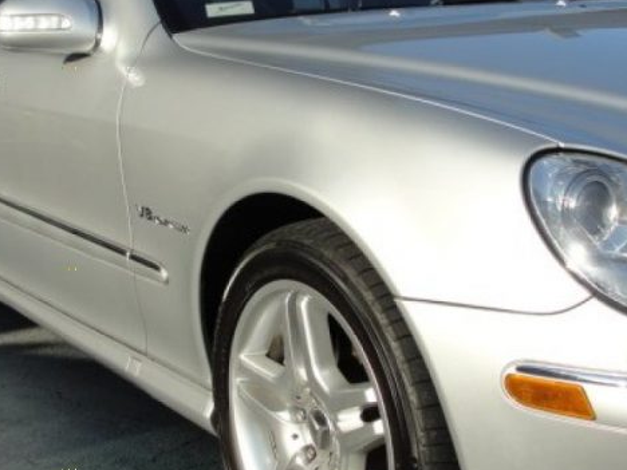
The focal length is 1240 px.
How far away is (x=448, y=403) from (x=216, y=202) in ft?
2.51

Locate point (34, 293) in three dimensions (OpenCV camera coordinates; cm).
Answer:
(-82, 17, 364)

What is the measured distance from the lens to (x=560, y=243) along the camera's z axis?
186 cm

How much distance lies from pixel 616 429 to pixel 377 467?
24.6 inches

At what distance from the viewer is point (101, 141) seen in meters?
2.98

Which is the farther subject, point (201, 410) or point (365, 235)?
point (201, 410)

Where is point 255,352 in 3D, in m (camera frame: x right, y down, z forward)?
(-0.12, 0.24, 2.49)

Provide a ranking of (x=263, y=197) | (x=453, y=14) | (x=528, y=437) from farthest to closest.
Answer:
(x=453, y=14)
(x=263, y=197)
(x=528, y=437)

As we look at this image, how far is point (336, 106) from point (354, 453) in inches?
25.1

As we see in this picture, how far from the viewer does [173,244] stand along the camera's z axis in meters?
2.70

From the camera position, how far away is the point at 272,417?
8.13 feet

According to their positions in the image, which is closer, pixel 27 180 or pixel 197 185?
pixel 197 185

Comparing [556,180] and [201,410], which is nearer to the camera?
[556,180]

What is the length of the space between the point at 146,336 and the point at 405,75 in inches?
40.0

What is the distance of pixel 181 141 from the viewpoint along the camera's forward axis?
2.64 metres

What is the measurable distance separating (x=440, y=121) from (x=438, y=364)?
409mm

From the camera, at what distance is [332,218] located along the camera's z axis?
2.16 metres

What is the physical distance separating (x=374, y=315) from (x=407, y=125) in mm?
327

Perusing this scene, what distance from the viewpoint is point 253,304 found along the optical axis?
2426mm

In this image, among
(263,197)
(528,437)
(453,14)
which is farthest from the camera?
(453,14)

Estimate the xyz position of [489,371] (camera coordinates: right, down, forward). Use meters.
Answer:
(0.27, 0.21, 1.90)

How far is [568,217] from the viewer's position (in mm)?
1877

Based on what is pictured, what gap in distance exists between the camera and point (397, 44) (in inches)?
101
